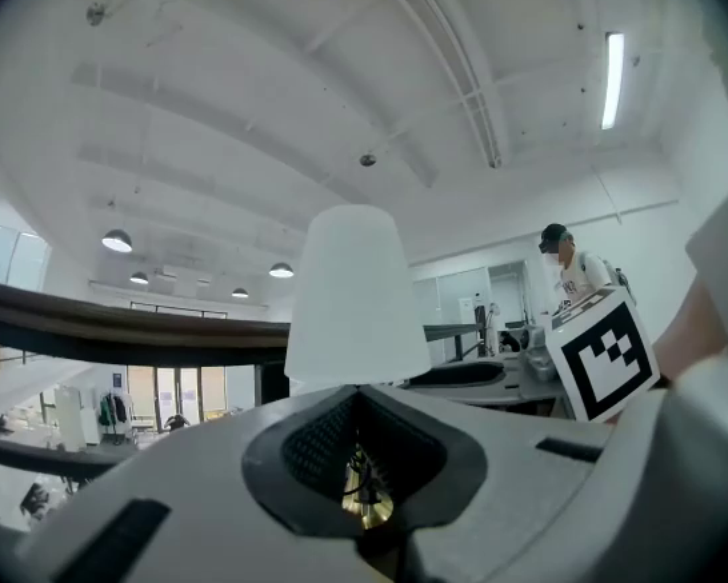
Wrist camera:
Q1. How much extra depth does the surface at column 222, row 375 have over the surface at column 263, row 148, in metres? No need to be exact.
A1. Around 4.4 meters

Q2. How much extra depth does the surface at column 323, row 194 have over the surface at column 480, row 236, in metres? No need to be exact.
A2. Around 1.0 meters

Q3. How much extra depth does the surface at column 195, row 239 have over the surface at column 452, row 212, in metres? No need to be exact.
A3. Around 1.3 meters

Q4. distance from camera to the surface at column 438, row 180, in metres? No need to be exact.
A4. Around 3.5 meters

